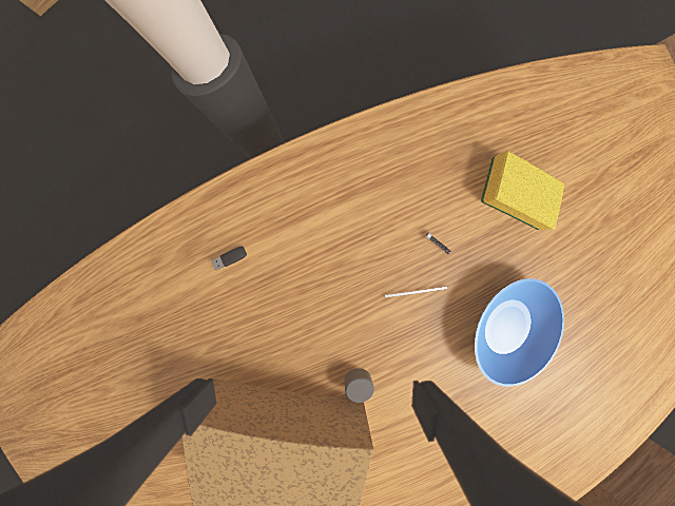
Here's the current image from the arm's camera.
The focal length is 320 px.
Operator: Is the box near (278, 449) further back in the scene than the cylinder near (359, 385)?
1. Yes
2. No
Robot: 2.
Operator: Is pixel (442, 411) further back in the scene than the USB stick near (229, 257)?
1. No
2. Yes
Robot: 1.
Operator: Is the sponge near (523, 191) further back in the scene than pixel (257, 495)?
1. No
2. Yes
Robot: 2.
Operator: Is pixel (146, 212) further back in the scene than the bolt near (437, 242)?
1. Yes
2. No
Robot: 1.
